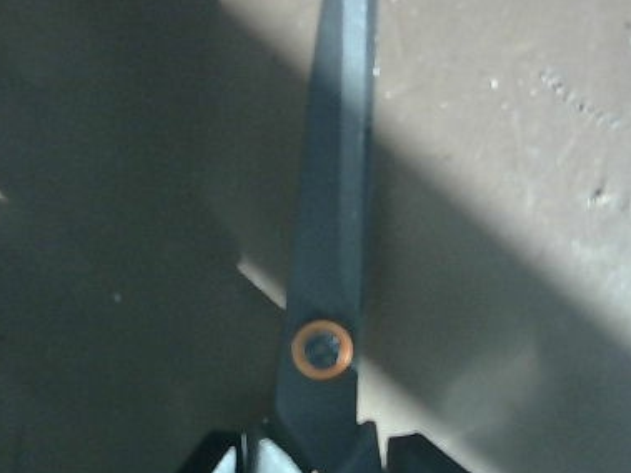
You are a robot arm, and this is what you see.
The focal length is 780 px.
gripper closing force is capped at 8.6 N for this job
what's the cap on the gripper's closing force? the closing force is capped at 8.6 N.
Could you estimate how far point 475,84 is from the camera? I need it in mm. 142 millimeters
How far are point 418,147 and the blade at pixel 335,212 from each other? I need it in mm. 19 millimeters
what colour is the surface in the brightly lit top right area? it's a greyish beige.
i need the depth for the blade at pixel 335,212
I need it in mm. 140 millimeters
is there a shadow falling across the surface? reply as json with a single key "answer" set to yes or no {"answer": "yes"}
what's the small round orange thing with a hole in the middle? an orange ring
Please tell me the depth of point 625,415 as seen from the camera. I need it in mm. 150 millimeters
